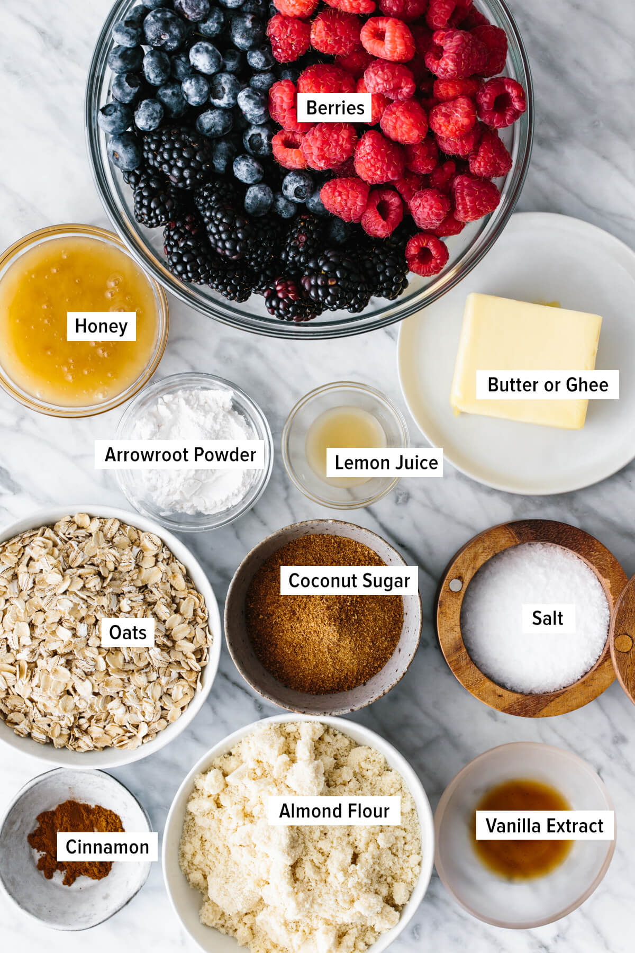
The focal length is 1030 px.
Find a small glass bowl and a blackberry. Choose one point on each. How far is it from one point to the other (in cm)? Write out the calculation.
Small glass bowl: at (138, 481), depth ~ 50.1 cm
Blackberry: at (179, 155), depth ~ 39.6 cm
Offset across the image ~ 13.0 cm
Depth offset = 50.1 - 39.6 = 10.5 cm
Total distance = sqrt(offset across the image**2 + depth offset**2) = sqrt(13.0**2 + 10.5**2) = 16.7 cm
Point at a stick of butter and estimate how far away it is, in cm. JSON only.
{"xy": [523, 352], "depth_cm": 47.7}
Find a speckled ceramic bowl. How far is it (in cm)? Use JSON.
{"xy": [266, 677], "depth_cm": 49.3}
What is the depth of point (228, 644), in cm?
47.7
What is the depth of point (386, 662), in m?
0.496
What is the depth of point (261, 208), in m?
0.410
